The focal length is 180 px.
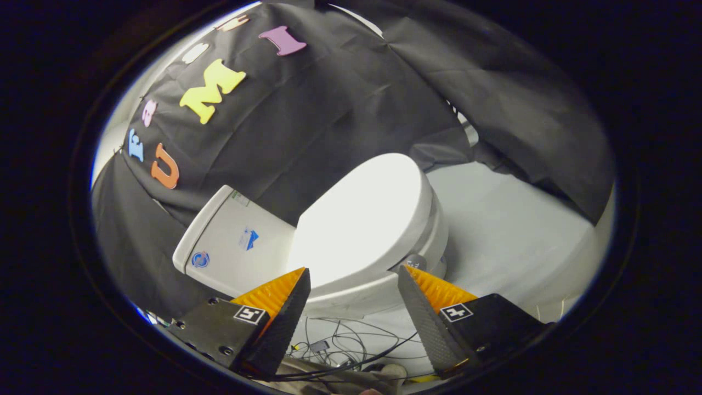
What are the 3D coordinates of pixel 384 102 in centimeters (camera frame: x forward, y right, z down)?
(83.5, 15.6, -61.9)

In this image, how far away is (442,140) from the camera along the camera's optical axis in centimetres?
87.3

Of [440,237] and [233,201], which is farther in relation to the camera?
[233,201]

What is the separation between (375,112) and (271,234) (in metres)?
0.878

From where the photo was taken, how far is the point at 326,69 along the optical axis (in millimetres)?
669

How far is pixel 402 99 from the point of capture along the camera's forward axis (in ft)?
2.576

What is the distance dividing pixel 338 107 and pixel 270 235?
0.804m

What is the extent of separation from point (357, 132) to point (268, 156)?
0.541 metres

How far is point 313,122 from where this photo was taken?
86.2 centimetres

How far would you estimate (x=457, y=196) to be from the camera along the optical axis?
72.5 centimetres

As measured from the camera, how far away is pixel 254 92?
62.8 centimetres

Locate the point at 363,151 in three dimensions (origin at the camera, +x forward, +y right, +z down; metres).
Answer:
(1.044, 0.044, -0.341)

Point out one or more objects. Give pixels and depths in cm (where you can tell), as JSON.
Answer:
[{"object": "tank", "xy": [235, 241], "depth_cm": 41.6}, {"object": "toilet lid", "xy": [364, 216]}]

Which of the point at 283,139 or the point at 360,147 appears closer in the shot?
the point at 283,139

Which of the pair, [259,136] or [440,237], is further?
[259,136]

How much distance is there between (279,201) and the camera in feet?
3.682

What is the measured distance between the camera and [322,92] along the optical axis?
761 mm

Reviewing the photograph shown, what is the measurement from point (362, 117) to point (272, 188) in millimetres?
744
